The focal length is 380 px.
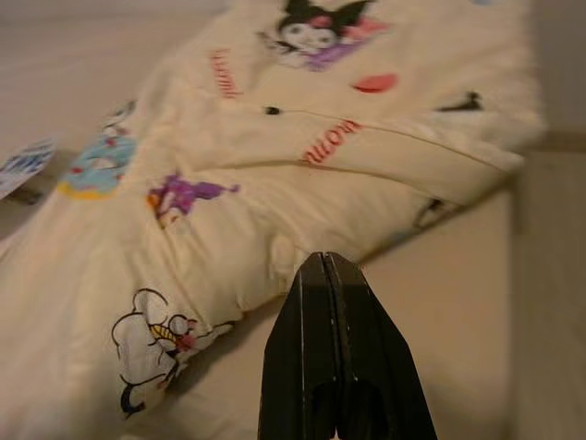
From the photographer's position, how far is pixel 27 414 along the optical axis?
0.345 metres

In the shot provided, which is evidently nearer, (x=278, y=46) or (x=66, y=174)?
(x=66, y=174)

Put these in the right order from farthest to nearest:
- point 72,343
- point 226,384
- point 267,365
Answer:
point 226,384 → point 72,343 → point 267,365

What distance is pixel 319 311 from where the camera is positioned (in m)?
0.079

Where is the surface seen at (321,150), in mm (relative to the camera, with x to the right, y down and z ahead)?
(33, -81, 443)

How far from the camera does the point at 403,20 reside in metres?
0.710

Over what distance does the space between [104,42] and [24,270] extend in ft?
2.243

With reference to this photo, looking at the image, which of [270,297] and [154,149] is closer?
[270,297]

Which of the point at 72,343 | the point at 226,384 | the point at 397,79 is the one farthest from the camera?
the point at 397,79

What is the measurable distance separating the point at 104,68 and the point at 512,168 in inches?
32.44

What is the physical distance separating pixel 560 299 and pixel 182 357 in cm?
82.8

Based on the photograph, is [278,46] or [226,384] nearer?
[226,384]

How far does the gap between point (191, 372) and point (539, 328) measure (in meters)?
0.755

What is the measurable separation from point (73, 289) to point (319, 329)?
37.5 cm

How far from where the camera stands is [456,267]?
0.451 meters

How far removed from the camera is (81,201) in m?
0.504

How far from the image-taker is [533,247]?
87.9 centimetres

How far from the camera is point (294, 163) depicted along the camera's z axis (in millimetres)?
451

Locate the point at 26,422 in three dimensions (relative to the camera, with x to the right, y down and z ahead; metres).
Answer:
(-0.239, 0.182, 0.345)

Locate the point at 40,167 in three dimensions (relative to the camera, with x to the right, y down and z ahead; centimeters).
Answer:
(-35.9, -7.4, 53.8)

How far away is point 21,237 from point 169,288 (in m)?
0.275

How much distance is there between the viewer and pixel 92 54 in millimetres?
888

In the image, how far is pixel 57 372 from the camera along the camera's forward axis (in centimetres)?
34.6
